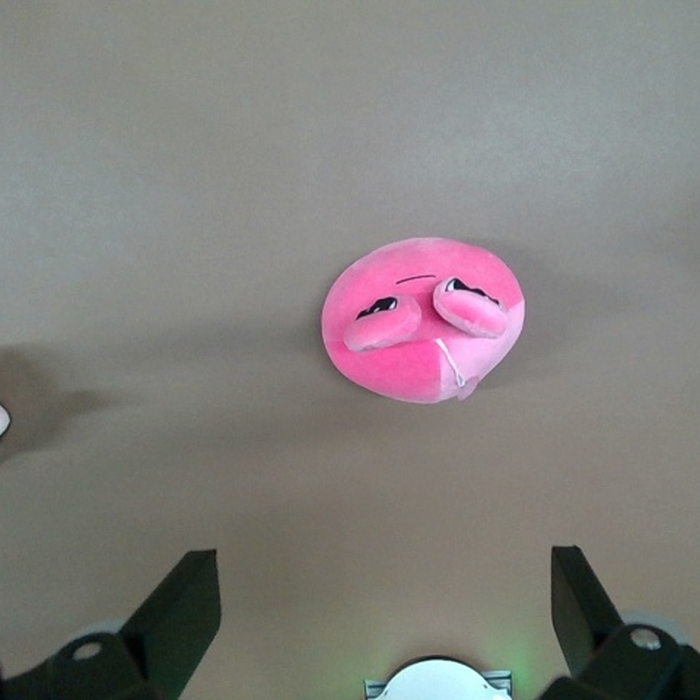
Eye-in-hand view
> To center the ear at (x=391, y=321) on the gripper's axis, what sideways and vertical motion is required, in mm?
Shift 9 mm left and 53 mm up.
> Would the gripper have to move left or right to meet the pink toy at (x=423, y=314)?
Right, that's it.
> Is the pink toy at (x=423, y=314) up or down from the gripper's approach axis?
Move the gripper up.
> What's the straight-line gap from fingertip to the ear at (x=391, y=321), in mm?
About 263 mm from the ear at (x=391, y=321).
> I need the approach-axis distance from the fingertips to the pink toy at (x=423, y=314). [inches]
Around 11.6 in forward.
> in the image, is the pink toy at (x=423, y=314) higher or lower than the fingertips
The pink toy at (x=423, y=314) is higher in the image.
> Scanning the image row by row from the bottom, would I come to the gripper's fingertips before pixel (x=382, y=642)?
No.
